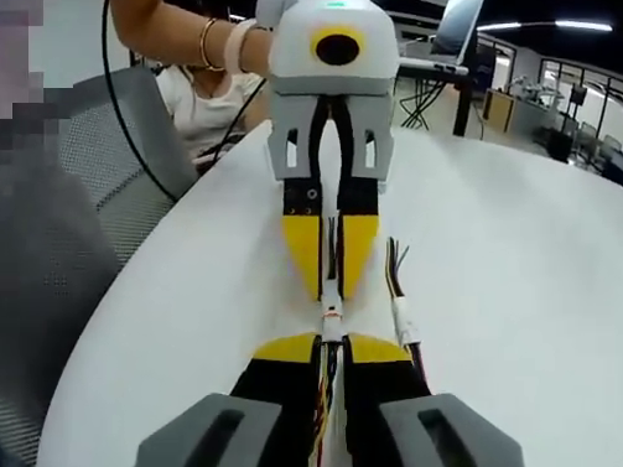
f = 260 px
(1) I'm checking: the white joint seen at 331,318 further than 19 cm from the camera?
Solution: No.
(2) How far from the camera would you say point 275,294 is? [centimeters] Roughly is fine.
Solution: The camera is 17 cm from point 275,294.
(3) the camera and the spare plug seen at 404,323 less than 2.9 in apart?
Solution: No.
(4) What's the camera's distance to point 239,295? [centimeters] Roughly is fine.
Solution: Roughly 17 cm.
